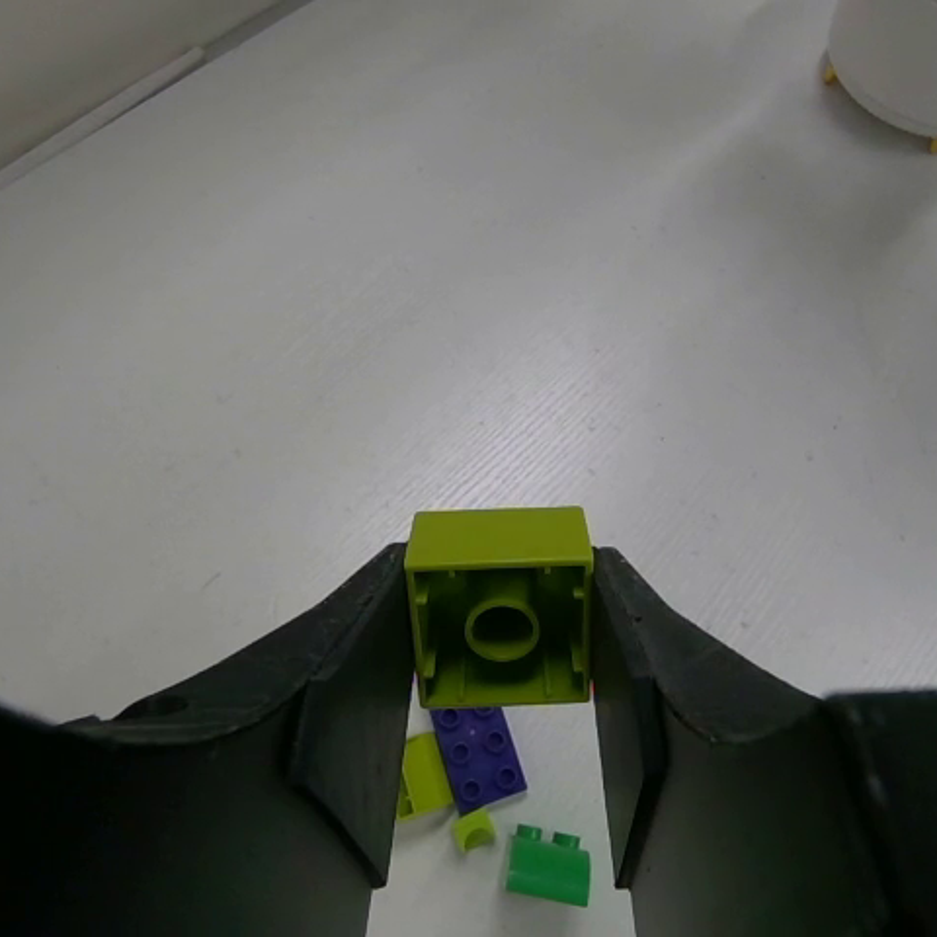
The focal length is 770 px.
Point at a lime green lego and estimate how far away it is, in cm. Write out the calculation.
Position in the image: (496, 576)
Opposite edges: (497, 509), (503, 703)
Span in pixels = sqrt((503 - 497)^2 + (703 - 509)^2) = 194 px
Actual span ≈ 3.6 cm
Depth = focal length * actual span / span in pixels = 770 * 3.6 / 194 = 14.3 cm
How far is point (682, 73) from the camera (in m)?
0.535
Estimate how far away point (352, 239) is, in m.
0.451
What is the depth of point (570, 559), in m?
0.128
